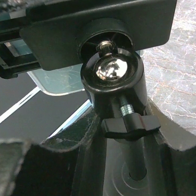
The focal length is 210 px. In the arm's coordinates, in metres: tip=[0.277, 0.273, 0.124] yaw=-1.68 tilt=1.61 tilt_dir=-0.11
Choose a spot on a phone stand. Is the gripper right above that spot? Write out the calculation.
Phone stand: pixel (111, 32)
Spot straight below the gripper: (126, 101)
Error right in the picture: about 0.000 m
Error up in the picture: about -0.011 m (as if seen from straight overhead; perspective puts the point's pixel above the landing spot)
Picture right, in the arm's axes = (cos(yaw), sin(yaw)) = (cos(-1.68), sin(-1.68)) = (-0.109, -0.994)
Picture up, in the arm's axes = (-sin(yaw), cos(yaw)) = (0.994, -0.109)
Move = error right * picture right + error up * picture up = 0.000 * (-0.109, -0.994) + (-0.011) * (0.994, -0.109) = (-0.011, 0.001) m
New position = tip + move = (0.277, 0.273) + (-0.011, 0.001) = (0.266, 0.274) m
Length of the move = sqrt((-0.011)^2 + 0.001^2) = 0.011 m
Lined up (within 0.02 m)? 0.011 < 0.02, so yes
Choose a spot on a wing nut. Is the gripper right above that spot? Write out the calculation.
Wing nut: pixel (127, 128)
Spot straight below the gripper: (126, 101)
Error right in the picture: about 0.005 m
Error up in the picture: about -0.049 m
Picture right, in the arm's axes = (cos(yaw), sin(yaw)) = (cos(-1.68), sin(-1.68)) = (-0.109, -0.994)
Picture up, in the arm's axes = (-sin(yaw), cos(yaw)) = (0.994, -0.109)
Move = error right * picture right + error up * picture up = 0.005 * (-0.109, -0.994) + (-0.049) * (0.994, -0.109) = (-0.049, 0.000) m
New position = tip + move = (0.277, 0.273) + (-0.049, 0.000) = (0.228, 0.273) m
Length of the move = sqrt((-0.049)^2 + 0.000^2) = 0.049 m
Lined up (within 0.02 m)? 0.049 >= 0.02, so no
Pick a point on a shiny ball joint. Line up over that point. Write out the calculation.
Shiny ball joint: pixel (111, 69)
Spot straight below the gripper: (126, 101)
Error right in the picture: about 0.000 m
Error up in the picture: about -0.027 m (as if seen from straight overhead; perspective puts the point's pixel above the landing spot)
Picture right, in the arm's axes = (cos(yaw), sin(yaw)) = (cos(-1.68), sin(-1.68)) = (-0.109, -0.994)
Picture up, in the arm's axes = (-sin(yaw), cos(yaw)) = (0.994, -0.109)
Move = error right * picture right + error up * picture up = 0.000 * (-0.109, -0.994) + (-0.027) * (0.994, -0.109) = (-0.027, 0.003) m
New position = tip + move = (0.277, 0.273) + (-0.027, 0.003) = (0.250, 0.276) m
Length of the move = sqrt((-0.027)^2 + 0.003^2) = 0.027 m
Already lined up (within 0.02 m)? 0.027 >= 0.02, so no
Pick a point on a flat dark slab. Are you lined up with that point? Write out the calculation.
Flat dark slab: pixel (28, 117)
Spot straight below the gripper: (126, 101)
Error right in the picture: about -0.135 m
Error up in the picture: about 0.053 m (as if seen from straight overhead; perspective puts the point's pixel below the landing spot)
Picture right, in the arm's axes = (cos(yaw), sin(yaw)) = (cos(-1.68), sin(-1.68)) = (-0.109, -0.994)
Picture up, in the arm's axes = (-sin(yaw), cos(yaw)) = (0.994, -0.109)
Move = error right * picture right + error up * picture up = -0.135 * (-0.109, -0.994) + 0.053 * (0.994, -0.109) = (0.067, 0.128) m
New position = tip + move = (0.277, 0.273) + (0.067, 0.128) = (0.344, 0.401) m
Length of the move = sqrt(0.067^2 + 0.128^2) = 0.144 m
Lined up (within 0.02 m)? 0.144 >= 0.02, so no
